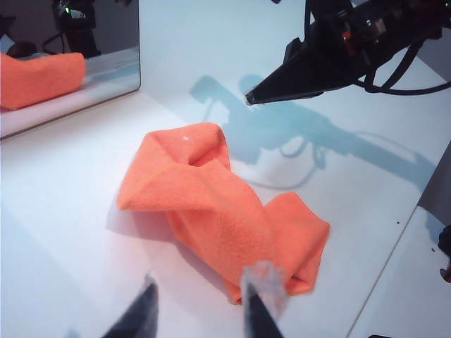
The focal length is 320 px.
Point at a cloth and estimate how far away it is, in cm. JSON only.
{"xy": [179, 176], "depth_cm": 24.4}
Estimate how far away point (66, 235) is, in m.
0.263
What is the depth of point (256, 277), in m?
0.269
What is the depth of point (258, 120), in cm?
46.4
